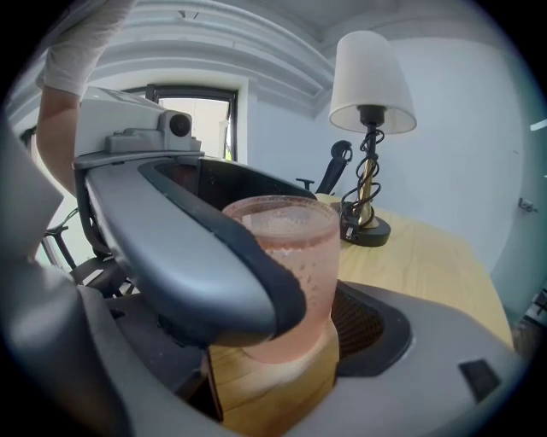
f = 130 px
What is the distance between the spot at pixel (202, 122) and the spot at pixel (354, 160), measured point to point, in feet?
About 5.7 feet

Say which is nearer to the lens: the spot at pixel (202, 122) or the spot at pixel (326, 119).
The spot at pixel (202, 122)

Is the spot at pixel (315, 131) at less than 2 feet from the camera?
No

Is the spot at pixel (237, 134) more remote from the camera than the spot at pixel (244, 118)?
Yes

